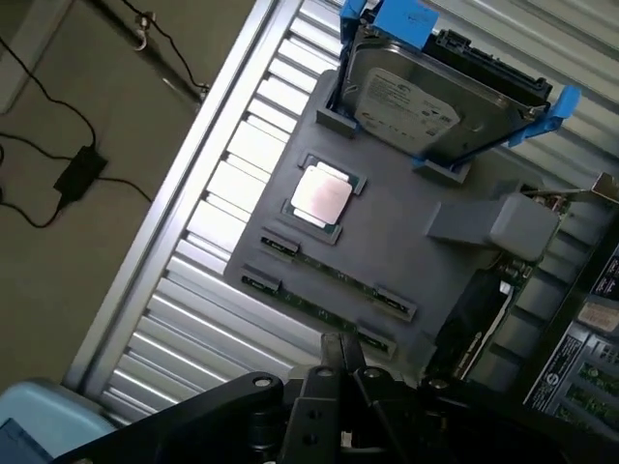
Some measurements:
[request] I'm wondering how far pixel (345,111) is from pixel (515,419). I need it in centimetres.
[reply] 25.5
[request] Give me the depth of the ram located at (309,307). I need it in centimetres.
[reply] 33.4
